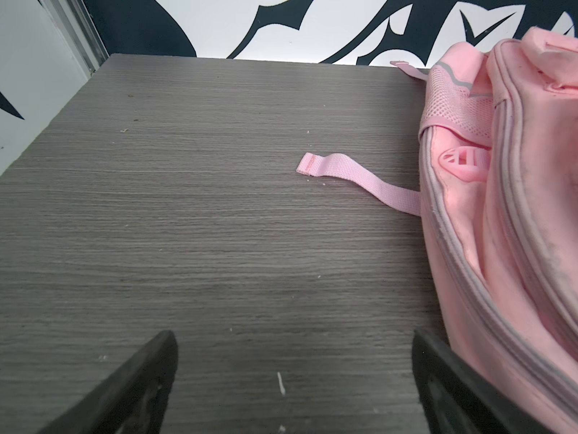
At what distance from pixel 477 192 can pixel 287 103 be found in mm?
227

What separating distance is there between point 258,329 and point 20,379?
0.129m

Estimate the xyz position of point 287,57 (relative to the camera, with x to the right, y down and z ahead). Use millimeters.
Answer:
(-2, -248, 396)

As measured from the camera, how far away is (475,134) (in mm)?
204

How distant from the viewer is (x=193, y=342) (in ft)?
0.485

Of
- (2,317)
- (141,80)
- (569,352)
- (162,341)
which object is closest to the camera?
(162,341)

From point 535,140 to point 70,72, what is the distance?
0.532m

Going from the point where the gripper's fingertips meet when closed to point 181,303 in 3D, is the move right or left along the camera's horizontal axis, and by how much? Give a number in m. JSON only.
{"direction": "left", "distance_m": 0.070}

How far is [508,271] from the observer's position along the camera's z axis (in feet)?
0.429

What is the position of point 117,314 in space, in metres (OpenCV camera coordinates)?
(-0.108, 0.057, 0.155)

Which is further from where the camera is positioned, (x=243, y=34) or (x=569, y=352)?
(x=243, y=34)

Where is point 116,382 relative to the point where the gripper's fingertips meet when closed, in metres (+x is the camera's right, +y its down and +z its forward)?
(-0.047, -0.005, -0.027)

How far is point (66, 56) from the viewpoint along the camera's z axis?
33.9cm

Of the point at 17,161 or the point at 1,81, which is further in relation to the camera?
the point at 1,81

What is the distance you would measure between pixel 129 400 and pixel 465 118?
279 millimetres

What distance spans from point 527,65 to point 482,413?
274mm

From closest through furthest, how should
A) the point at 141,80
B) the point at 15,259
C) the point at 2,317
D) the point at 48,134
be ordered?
the point at 2,317, the point at 15,259, the point at 48,134, the point at 141,80

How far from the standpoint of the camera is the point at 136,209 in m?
0.202

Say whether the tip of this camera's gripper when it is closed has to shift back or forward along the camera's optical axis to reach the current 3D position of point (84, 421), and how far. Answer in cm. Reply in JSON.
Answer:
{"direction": "back", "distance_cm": 3.7}

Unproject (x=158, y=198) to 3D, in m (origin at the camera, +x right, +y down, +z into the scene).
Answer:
(-0.113, -0.015, 0.209)

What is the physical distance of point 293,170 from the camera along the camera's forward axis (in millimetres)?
234

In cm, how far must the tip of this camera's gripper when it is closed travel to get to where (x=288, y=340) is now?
5.9

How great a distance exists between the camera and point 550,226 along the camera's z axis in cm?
12.5

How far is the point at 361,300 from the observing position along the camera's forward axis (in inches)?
6.52

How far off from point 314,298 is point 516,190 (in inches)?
5.28

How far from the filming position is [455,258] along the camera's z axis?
14.0cm
